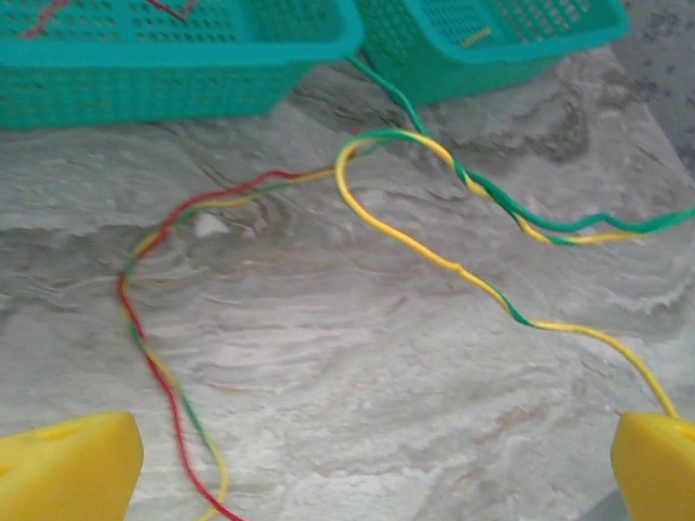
how far between the surface at (597, 348) and the surface at (11, 473)
(in inches) Answer: 17.3in.
Between the surface at (597, 348) and the surface at (11, 473), which is at greater depth? Answer: The surface at (597, 348).
Would you say the surface at (354, 496) is behind the surface at (353, 267), depth-wise, from the camera's view? True or false? Answer: False.
Tell me how far into the scene the surface at (253, 250) sits, measured from the camera. (in inches) Answer: 13.4in.
Find the distance between the surface at (174, 212) and the camera. (in inches) Answer: 13.0in.
I want to know how far the surface at (91, 152) is from the camera. (in inches) Answer: 12.9in.
Please determine how far apart the surface at (174, 212) and the surface at (91, 152) are. (in inches) Answer: 2.7in.
